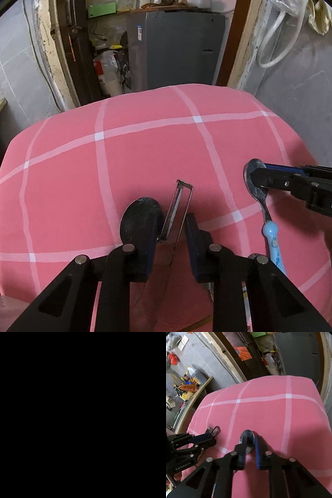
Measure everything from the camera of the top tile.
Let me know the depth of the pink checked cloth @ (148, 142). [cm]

Maybe 14.5 cm.

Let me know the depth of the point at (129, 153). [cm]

Maybe 13.9 cm.

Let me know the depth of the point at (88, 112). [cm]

Maybe 17.2 cm.

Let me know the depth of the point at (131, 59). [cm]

Maybe 100.9 cm.

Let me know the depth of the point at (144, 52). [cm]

Maybe 70.6 cm.

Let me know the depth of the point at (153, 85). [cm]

Maybe 88.4 cm.

